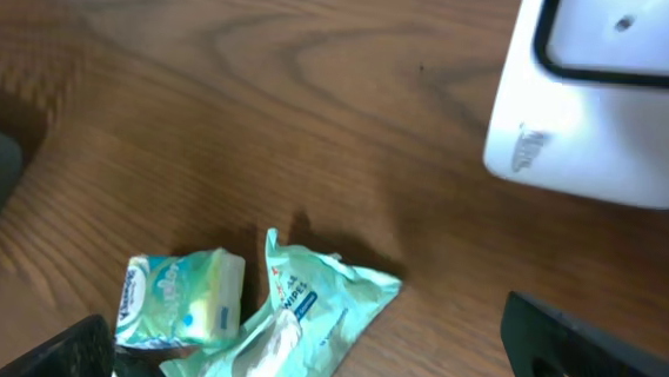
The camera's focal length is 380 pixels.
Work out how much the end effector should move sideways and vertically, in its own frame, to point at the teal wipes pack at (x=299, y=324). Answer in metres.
0.002 m to the right, 0.058 m down
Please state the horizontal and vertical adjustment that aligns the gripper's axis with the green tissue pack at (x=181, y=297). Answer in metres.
0.065 m to the left, 0.069 m down
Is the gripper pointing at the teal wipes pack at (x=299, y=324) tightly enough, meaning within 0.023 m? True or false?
False
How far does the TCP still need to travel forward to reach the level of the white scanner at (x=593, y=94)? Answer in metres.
0.079 m
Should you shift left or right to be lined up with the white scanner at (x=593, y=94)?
Right
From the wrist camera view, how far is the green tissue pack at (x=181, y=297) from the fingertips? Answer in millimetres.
138 mm
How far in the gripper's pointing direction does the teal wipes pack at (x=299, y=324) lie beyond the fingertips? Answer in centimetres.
6.8 cm
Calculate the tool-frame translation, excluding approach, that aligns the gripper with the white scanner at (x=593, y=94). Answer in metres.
0.115 m to the right, 0.047 m up
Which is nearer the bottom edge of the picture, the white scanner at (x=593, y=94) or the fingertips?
The fingertips
